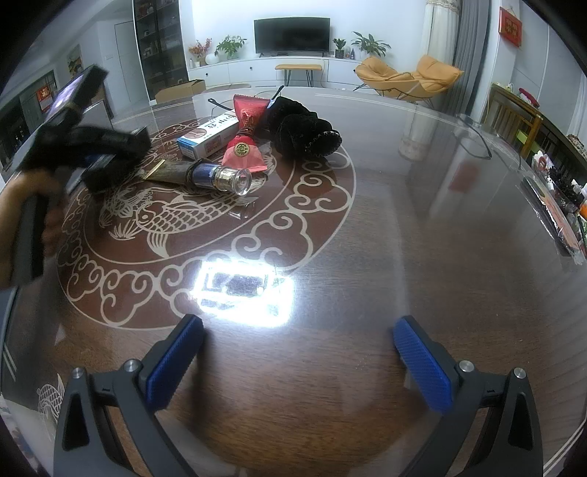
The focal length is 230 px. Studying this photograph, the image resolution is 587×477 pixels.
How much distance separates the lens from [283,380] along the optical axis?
97 millimetres

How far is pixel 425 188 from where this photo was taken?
18.5 cm

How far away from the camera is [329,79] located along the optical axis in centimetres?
200.8

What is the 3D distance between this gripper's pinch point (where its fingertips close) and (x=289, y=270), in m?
0.03

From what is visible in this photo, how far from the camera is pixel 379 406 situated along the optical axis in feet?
0.28

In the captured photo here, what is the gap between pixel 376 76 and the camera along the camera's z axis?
1349 millimetres

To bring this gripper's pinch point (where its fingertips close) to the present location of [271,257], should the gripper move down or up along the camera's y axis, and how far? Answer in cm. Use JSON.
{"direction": "up", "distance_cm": 3.3}

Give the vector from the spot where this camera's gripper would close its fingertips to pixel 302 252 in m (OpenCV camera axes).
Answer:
(0.002, -0.036, 0.012)

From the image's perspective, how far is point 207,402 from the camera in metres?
0.09

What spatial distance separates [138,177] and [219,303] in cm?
19.8

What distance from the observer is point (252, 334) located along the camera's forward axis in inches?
4.37

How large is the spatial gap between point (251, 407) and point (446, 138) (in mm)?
412

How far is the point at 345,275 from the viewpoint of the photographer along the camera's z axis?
0.431ft

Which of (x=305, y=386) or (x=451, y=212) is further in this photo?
(x=451, y=212)

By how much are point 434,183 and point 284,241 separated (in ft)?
0.54

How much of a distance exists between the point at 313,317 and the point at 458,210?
0.17 meters

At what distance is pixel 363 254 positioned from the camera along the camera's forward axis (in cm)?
14.1

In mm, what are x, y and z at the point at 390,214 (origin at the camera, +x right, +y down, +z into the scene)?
(71, -28, 162)

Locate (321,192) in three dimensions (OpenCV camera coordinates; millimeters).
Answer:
(19, -47, 176)

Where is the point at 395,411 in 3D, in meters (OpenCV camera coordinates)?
(0.049, 0.080, 0.084)

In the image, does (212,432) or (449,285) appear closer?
(212,432)

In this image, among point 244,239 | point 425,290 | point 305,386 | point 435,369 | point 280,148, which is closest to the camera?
point 435,369

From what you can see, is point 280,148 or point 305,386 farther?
point 280,148

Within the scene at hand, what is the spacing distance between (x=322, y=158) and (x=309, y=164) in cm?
1.8

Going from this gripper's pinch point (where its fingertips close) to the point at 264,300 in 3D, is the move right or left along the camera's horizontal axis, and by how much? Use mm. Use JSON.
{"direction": "left", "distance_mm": 20}

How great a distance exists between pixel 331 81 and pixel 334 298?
2.76 meters

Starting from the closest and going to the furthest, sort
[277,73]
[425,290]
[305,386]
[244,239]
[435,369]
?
[435,369]
[305,386]
[425,290]
[244,239]
[277,73]
